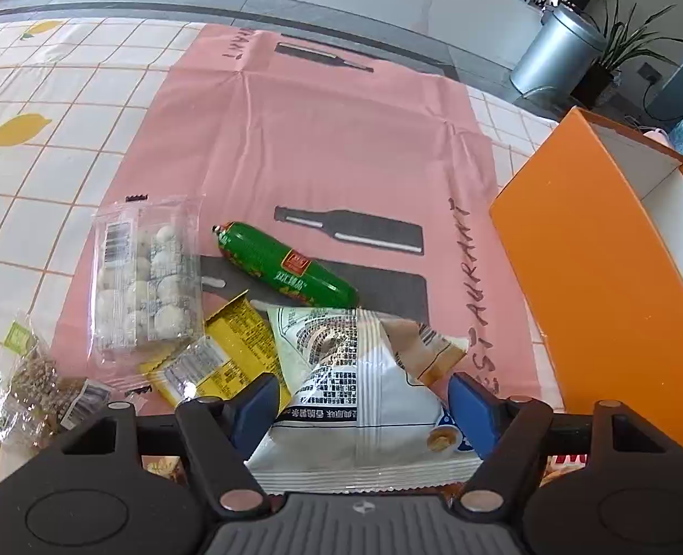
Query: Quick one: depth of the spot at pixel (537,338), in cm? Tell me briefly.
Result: The spot at pixel (537,338) is at a depth of 26.2 cm.
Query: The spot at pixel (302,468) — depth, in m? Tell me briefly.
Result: The z-distance from the camera to the spot at pixel (302,468) is 0.134 m.
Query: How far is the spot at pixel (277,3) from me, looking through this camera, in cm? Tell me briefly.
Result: The camera sees the spot at pixel (277,3) at a depth of 122.8 cm.
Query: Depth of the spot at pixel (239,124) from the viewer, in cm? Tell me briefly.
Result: The spot at pixel (239,124) is at a depth of 28.2 cm.
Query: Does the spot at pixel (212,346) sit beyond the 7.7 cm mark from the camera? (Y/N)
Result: Y
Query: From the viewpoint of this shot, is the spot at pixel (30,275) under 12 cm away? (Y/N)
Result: N
